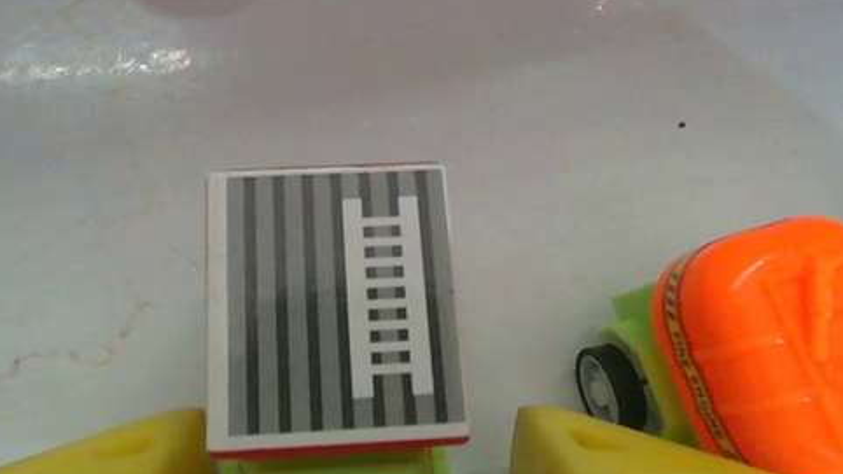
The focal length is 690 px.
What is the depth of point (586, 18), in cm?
12.4
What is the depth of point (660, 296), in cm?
8.6
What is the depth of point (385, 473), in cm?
7.2
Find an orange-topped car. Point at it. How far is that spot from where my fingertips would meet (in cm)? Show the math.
Where the fingertips would meet: at (362, 442), depth: about 9.4 cm
Orange-topped car: at (763, 354), depth: about 7.2 cm
Ahead = object depth - fingertip depth = 7.2 - 9.4 = -2.2 cm
Right of the fingertips: about 4.2 cm
Down from the fingertips: about -1.7 cm
Total distance = sqrt(ahead^2 + right^2 + down^2) = sqrt((-2.2)^2 + 4.2^2 + (-1.7)^2) = 5.0 cm
